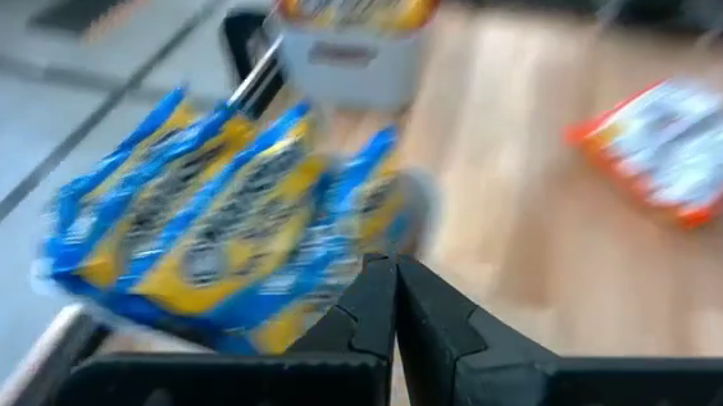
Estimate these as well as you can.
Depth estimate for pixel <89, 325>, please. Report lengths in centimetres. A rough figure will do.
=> about 27 centimetres
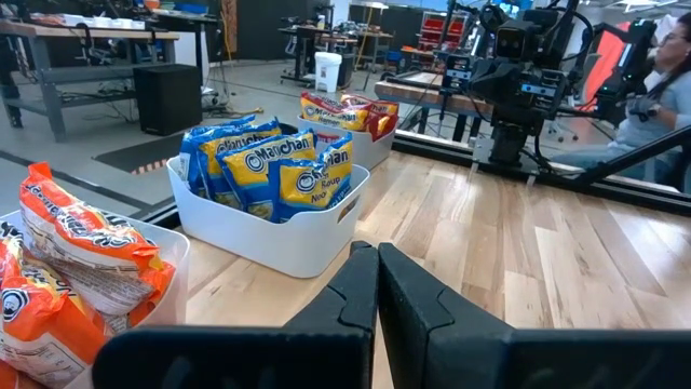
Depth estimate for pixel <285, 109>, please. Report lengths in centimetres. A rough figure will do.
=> about 442 centimetres
